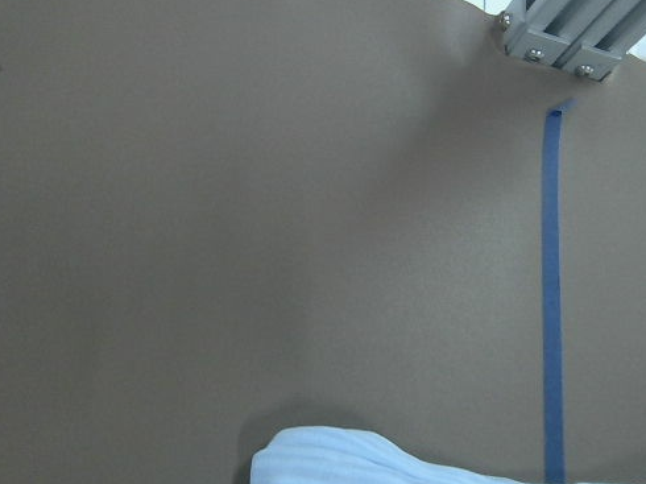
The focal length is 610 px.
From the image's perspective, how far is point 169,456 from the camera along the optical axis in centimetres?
23.8

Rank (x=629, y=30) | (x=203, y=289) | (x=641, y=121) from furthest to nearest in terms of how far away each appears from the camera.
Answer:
(x=641, y=121) > (x=629, y=30) > (x=203, y=289)

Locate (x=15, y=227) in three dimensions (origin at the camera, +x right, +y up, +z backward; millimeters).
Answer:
(-126, 6, -256)

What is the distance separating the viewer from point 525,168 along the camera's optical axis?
329mm

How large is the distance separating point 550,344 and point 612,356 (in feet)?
0.107

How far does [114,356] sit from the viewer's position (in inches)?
9.68

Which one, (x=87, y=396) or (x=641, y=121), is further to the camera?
(x=641, y=121)

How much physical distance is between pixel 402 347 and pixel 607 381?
4.05 inches

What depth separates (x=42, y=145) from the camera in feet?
0.888

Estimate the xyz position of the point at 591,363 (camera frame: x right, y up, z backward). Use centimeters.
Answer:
(12.9, -5.8, -29.2)

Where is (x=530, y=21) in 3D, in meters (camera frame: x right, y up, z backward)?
(0.112, 0.119, -0.325)

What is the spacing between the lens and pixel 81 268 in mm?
255

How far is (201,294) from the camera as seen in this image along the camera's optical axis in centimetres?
26.3

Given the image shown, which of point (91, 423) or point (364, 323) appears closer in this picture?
point (91, 423)

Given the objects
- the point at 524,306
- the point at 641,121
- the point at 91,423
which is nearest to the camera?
the point at 91,423

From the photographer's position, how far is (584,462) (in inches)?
10.84

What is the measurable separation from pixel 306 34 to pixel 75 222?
0.505 feet

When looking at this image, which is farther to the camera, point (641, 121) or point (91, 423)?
point (641, 121)

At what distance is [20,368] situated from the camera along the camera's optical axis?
23.7 cm

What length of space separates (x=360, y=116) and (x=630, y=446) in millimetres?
205

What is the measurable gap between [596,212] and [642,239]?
30mm

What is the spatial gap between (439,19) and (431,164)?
0.321 feet

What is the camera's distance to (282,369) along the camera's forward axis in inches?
10.23
